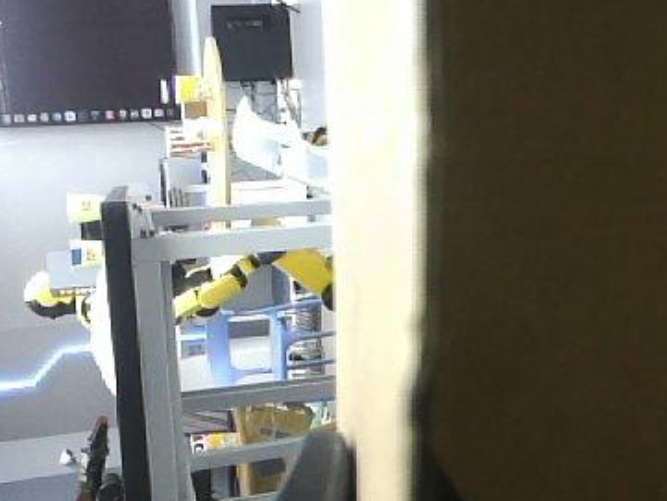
How far off is the surface at 17,487 from whoever took this picture (m)?
5.41m
How far is the surface at 248,139 to the surface at 23,8 (m)?
3.29m
Guess how far the surface at 23,8 is from the lens. (in m)
5.50m
Tell me how far into the scene the surface at 50,106 sits, measured from the camera. (in m)
5.59m
Give the depth of the surface at 248,139 relative to the camera. (in m)
2.83m
What's the straight distance from the surface at 191,235 over to the surface at 50,106 (m)?
4.09m
Could you check if the surface at 191,235 is closer to the camera than 1m? Answer yes or no.
no
